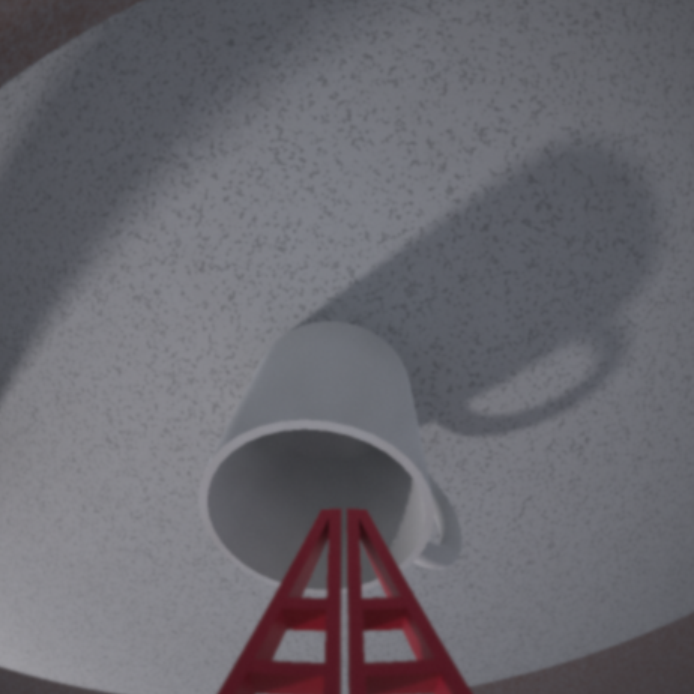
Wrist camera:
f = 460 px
Relative to the end effector, point x=138, y=57 falls on the left.
Measured at the fingertips, my distance to the mug near x=325, y=466 is 0.138 metres.
In the tool frame, point x=500, y=45 is offset from the fingertips by 0.069 metres right, 0.126 metres up and 0.129 metres forward.
Looking through the wrist camera, the vertical separation between the gripper's forward line and point x=138, y=57 is 0.126 metres up.
The forward distance from the fingertips along the tool axis to point x=138, y=57 is 0.136 metres.
